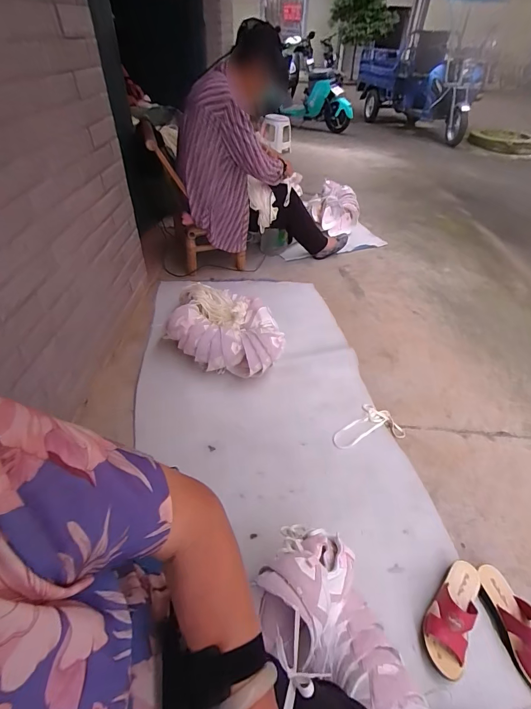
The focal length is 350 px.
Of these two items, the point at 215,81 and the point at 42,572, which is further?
the point at 215,81

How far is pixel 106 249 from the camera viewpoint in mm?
1142

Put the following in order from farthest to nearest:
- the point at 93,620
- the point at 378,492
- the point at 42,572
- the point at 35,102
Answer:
the point at 378,492 > the point at 35,102 > the point at 93,620 > the point at 42,572

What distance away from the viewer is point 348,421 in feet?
3.799

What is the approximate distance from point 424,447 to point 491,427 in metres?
0.276

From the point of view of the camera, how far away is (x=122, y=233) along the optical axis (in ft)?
4.124

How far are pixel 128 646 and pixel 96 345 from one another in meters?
0.951

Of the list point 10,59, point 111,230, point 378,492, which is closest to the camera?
point 10,59

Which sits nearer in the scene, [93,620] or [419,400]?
[93,620]

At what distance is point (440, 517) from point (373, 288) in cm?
114.8

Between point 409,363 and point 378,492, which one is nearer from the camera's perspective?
point 378,492

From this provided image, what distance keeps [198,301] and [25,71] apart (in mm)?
730

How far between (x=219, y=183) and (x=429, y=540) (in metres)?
1.468

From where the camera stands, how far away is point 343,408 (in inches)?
47.13

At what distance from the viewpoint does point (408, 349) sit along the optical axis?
1.451 meters

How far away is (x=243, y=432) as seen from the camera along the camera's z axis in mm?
1090

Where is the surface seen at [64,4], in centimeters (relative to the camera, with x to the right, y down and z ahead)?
(-48.6, -84.6, 84.3)

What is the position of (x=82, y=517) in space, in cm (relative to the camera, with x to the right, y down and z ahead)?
(-11.6, 10.3, 22.1)

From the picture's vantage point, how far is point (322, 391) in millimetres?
1250

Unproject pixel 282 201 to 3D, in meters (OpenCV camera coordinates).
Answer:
(0.079, -0.733, 1.669)

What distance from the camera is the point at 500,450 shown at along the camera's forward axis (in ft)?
3.717

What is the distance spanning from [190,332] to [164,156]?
751mm

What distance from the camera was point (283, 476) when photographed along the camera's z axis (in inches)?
39.45
